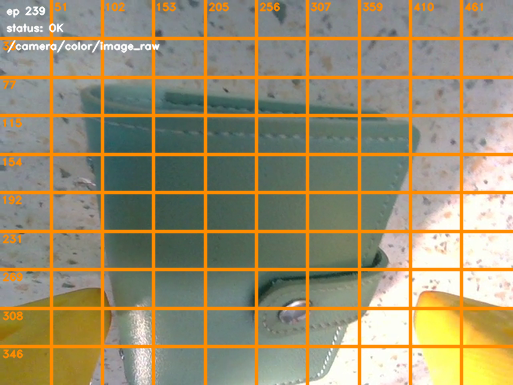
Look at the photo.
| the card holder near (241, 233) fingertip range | 3.2 centimetres |
